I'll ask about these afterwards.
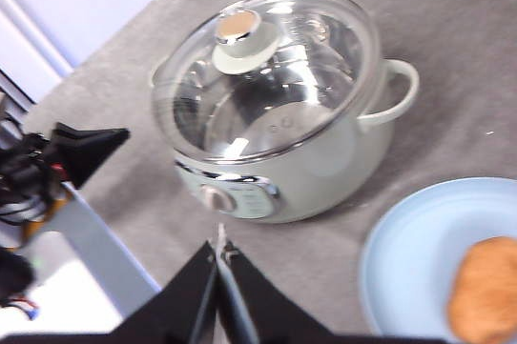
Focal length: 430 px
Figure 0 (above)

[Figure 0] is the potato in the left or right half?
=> Right.
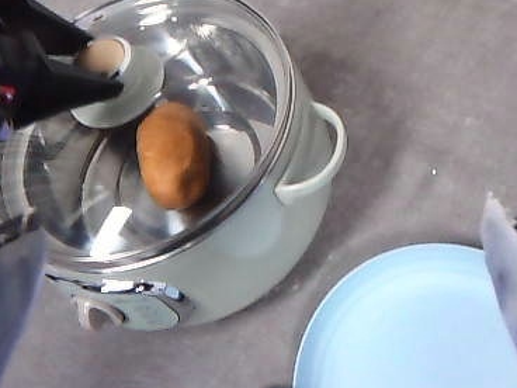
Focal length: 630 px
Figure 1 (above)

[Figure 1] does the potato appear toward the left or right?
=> Left.
